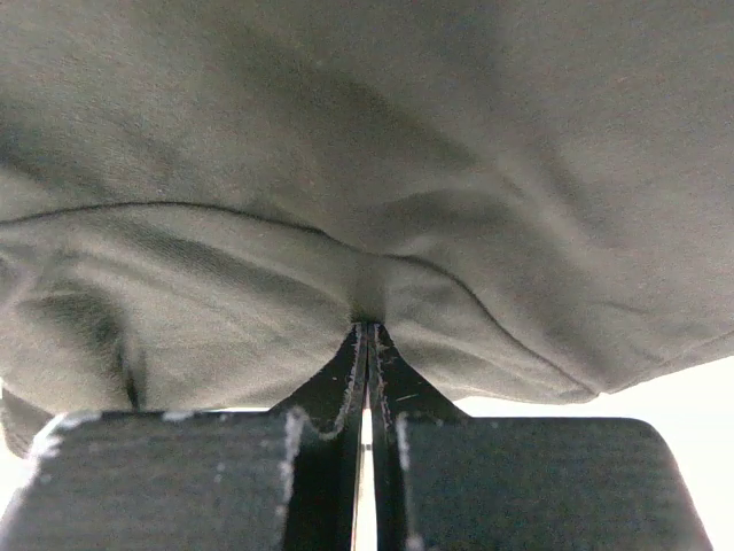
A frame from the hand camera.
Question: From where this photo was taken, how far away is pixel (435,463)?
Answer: approximately 3.2cm

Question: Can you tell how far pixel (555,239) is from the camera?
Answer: approximately 10.8cm

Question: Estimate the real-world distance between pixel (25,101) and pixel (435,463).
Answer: approximately 9.2cm

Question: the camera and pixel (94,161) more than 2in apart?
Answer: yep

